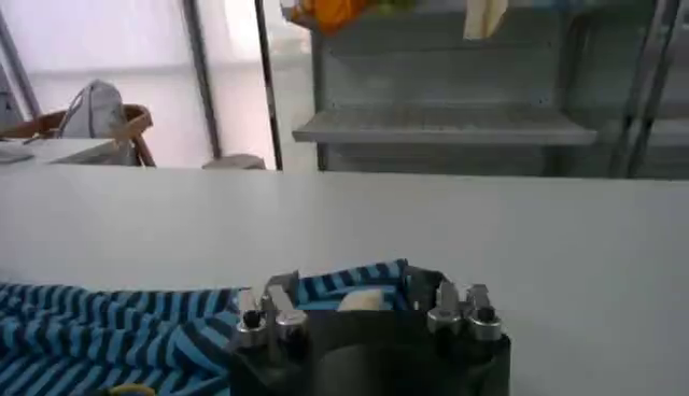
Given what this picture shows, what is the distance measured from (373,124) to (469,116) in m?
0.334

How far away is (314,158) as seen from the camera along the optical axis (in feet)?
5.249

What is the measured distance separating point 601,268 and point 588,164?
0.918m

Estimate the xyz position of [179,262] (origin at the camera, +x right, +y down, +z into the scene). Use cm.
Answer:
(-18.3, 6.2, 38.3)

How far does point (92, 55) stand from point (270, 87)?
153.8 centimetres

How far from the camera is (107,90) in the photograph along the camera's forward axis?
1571mm

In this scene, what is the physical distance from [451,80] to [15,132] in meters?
1.791

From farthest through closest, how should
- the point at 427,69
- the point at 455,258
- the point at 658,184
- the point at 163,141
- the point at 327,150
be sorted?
the point at 163,141 > the point at 327,150 > the point at 427,69 > the point at 658,184 > the point at 455,258

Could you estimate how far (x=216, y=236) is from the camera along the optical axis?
0.432 meters

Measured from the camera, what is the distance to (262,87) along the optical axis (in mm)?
1747

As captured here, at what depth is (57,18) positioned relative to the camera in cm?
186.3

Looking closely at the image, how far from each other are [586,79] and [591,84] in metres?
0.053

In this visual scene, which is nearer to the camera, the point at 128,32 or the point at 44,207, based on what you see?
the point at 44,207

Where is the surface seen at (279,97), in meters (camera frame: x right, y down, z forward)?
(-0.209, -0.324, 1.074)

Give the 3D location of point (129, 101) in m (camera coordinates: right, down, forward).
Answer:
(-1.228, -0.578, 1.980)

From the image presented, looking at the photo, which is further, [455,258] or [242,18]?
[242,18]

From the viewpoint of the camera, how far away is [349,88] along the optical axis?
1.440 m

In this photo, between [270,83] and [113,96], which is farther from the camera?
[113,96]

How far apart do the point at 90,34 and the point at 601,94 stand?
2.322 meters

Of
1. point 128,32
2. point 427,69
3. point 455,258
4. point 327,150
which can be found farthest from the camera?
point 128,32

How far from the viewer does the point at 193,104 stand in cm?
189.6

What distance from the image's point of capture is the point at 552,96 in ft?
4.192

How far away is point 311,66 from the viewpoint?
1418mm
